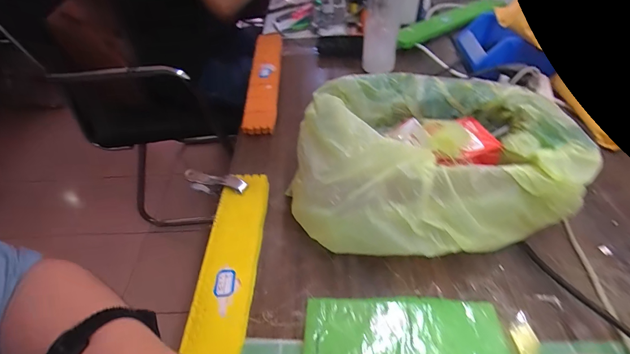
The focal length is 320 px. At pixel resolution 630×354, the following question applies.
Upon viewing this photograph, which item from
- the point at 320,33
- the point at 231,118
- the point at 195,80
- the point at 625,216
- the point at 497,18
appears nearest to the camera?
the point at 625,216

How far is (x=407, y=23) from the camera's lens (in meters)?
0.667

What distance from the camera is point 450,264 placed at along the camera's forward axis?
355mm

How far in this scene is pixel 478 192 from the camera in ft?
0.997

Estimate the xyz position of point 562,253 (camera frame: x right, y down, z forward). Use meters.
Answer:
(0.270, 0.084, 0.352)

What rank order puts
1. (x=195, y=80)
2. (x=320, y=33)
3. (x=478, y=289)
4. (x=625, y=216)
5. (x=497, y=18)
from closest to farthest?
(x=478, y=289), (x=625, y=216), (x=497, y=18), (x=320, y=33), (x=195, y=80)

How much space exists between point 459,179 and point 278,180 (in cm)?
23.8

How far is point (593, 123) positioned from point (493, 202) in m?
0.299

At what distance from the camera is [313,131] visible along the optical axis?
0.356 metres

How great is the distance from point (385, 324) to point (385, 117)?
228 millimetres

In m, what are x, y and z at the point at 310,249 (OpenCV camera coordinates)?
(-0.006, 0.084, 0.372)

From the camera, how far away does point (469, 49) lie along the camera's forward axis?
58.8 cm

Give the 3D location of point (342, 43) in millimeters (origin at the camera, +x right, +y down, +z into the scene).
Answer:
(59, -288, 693)

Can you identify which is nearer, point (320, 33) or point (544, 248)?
point (544, 248)

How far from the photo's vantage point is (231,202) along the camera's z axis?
0.417 metres

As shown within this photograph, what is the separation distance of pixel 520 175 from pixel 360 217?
15.2 cm

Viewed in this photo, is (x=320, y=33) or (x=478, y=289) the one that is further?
(x=320, y=33)

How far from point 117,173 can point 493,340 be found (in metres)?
1.645

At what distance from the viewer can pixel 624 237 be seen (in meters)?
0.365

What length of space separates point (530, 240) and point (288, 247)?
0.892 ft

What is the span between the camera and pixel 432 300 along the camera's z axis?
31.5 centimetres

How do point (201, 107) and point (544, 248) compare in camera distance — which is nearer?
point (544, 248)

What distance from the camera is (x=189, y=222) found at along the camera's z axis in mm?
1271
